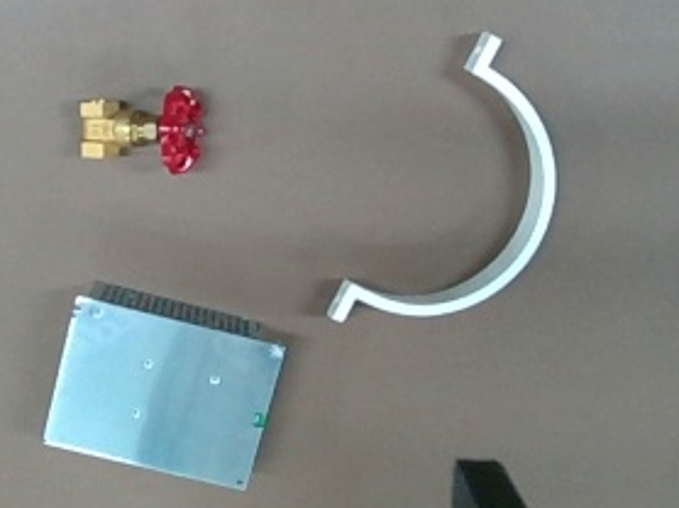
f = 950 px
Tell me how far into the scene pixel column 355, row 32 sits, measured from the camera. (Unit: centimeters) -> 58 centimeters
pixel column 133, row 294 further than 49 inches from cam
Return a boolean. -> False
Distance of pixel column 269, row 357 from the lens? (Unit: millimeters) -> 582 millimeters
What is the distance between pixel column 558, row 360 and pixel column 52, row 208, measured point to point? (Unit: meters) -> 0.34 meters
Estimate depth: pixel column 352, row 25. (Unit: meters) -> 0.57 meters
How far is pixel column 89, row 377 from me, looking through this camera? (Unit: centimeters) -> 57 centimeters
